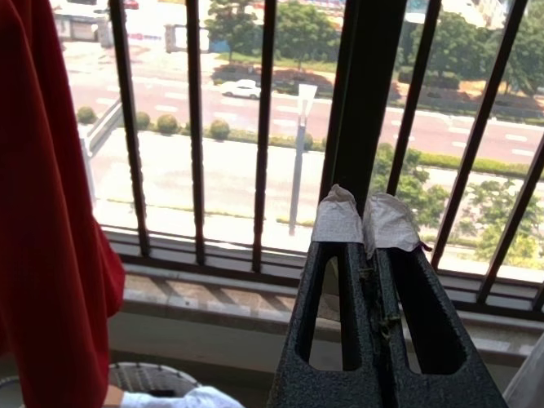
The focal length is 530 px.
Let me know the depth of point (184, 277).
Answer:
125.1 cm.
Out of point (506, 333) and point (22, 286), which one is the farther away?
Answer:
Point (506, 333).
how far apart point (184, 277) and point (22, 286)
Answer:
86.8 cm.
Tell me how far into the scene point (307, 200) sits, measured from the camera.
Answer:
114.0 cm.
what is distance of point (489, 350) to the camera
Answer:
113.1 cm.
At what distance from the camera does point (289, 285) appear?
Answer:
120.0 cm.
